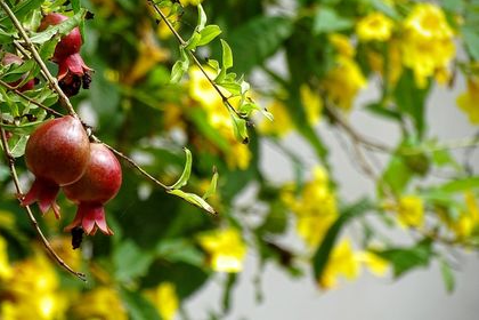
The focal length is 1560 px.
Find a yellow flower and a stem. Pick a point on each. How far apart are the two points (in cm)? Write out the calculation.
Yellow flower: pixel (427, 42), depth ≈ 178.5 cm
Stem: pixel (19, 196), depth ≈ 92.8 cm
Difference across the image ≈ 40.1 cm
Depth difference = 178.5 - 92.8 = 85.7 cm
Straight-line distance = √(difference across the image² + depth difference²) = √(40.1² + 85.7²) = 94.6 cm
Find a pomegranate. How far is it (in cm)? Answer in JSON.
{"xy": [55, 160], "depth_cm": 89.8}
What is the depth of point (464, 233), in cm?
207.6
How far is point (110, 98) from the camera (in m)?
1.739
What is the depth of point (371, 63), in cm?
195.7
